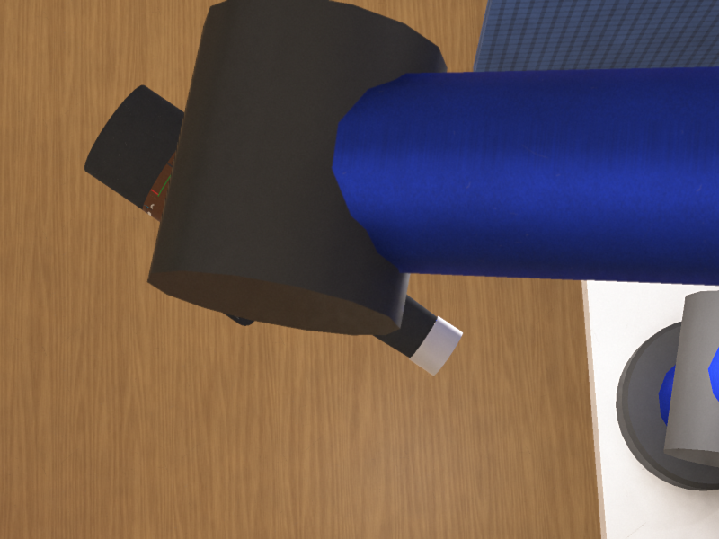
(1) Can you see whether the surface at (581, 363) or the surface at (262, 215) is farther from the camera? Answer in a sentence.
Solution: Ranking the surface at (581, 363) and the surface at (262, 215) by depth, the farther comes out as the surface at (581, 363).
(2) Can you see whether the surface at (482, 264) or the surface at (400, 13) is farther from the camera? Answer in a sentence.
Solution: Ranking the surface at (482, 264) and the surface at (400, 13) by depth, the farther comes out as the surface at (400, 13).
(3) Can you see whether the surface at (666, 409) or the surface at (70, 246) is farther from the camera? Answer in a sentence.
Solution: Ranking the surface at (666, 409) and the surface at (70, 246) by depth, the farther comes out as the surface at (70, 246).
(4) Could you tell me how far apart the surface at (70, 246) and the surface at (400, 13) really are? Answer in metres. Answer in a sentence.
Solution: The actual distance between the surface at (70, 246) and the surface at (400, 13) is close to 0.6 metres.
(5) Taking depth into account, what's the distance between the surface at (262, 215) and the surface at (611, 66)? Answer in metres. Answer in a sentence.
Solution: The surface at (611, 66) lies at a distance from the surface at (262, 215) of about 1.5 metres.
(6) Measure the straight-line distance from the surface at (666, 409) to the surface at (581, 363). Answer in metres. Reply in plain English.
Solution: Straight-line distance, the surface at (666, 409) to the surface at (581, 363): 0.8 metres.
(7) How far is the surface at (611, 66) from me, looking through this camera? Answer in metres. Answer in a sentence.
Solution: The surface at (611, 66) appears at a camera distance of 1.9 metres.
